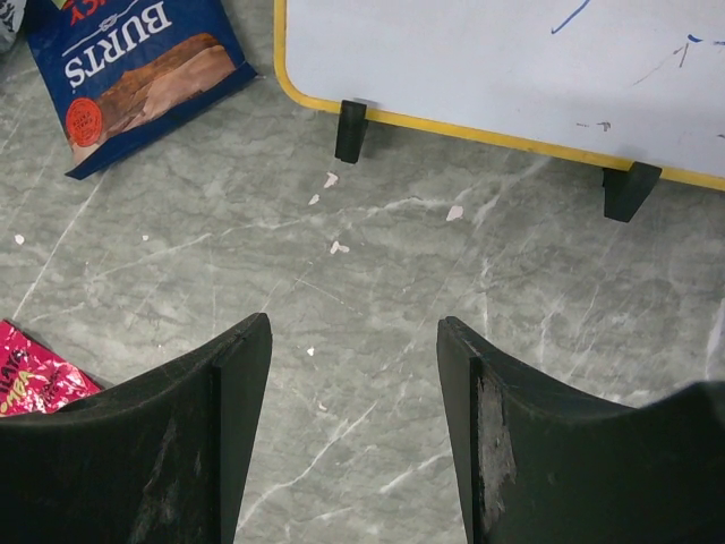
* **nearer to end effector the white framed whiteboard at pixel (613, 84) vs the larger dark blue snack packet:** The white framed whiteboard.
